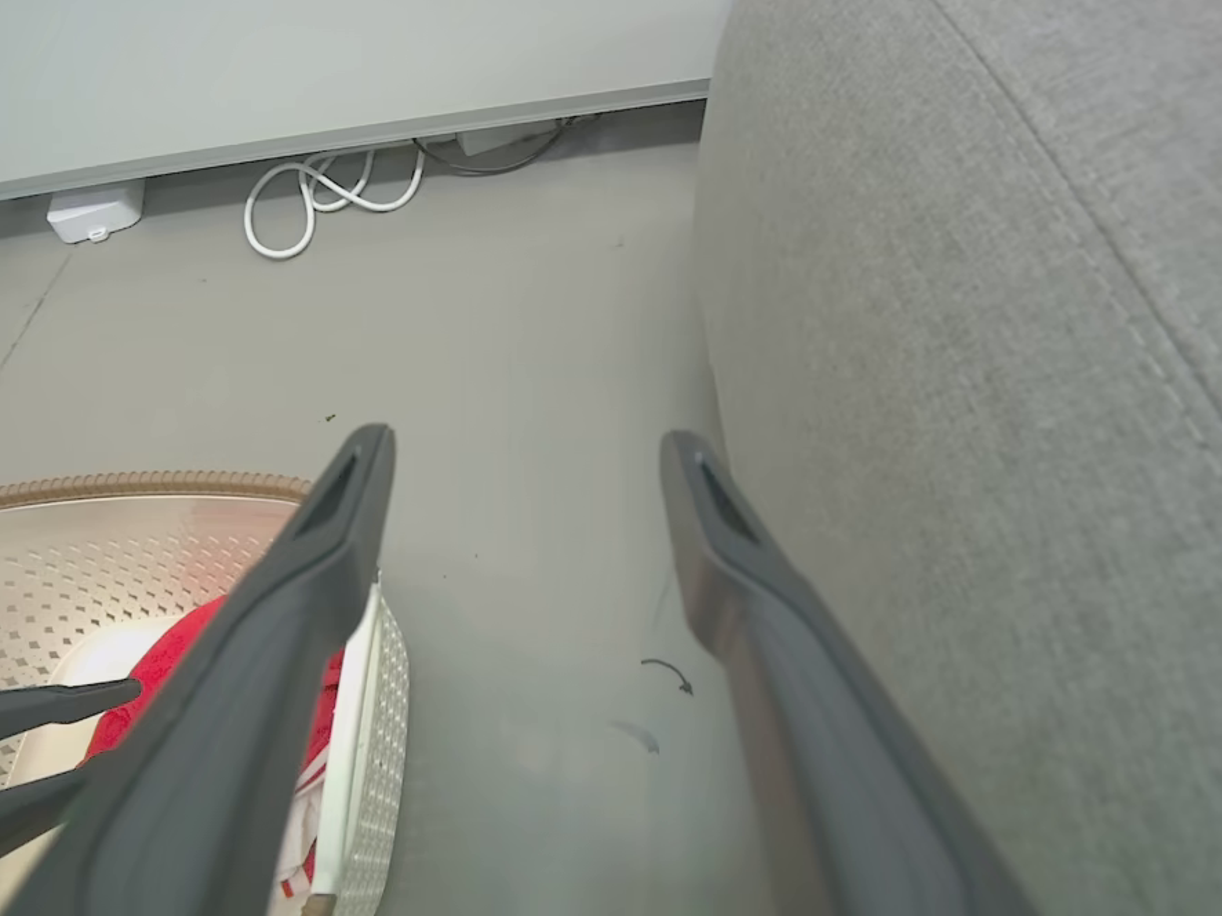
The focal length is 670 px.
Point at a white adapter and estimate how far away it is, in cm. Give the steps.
Pixel: (94, 214)
Edges: (49, 221), (143, 206)
Span in the image = √((143 - 49)² + (221 - 206)²) = 95 px
Physical span ≈ 10.0 cm
Depth = focal length × physical span / span in the image = 670 × 10.0 / 95 = 70.5 cm
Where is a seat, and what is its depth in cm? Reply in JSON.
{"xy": [1033, 268], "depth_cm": 14.0}
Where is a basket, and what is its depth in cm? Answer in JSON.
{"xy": [98, 487], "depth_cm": 34.6}
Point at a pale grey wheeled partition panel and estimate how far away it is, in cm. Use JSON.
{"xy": [207, 33], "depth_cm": 58.5}
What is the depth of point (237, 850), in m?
0.06
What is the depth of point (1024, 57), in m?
0.16
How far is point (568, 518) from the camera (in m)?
0.48
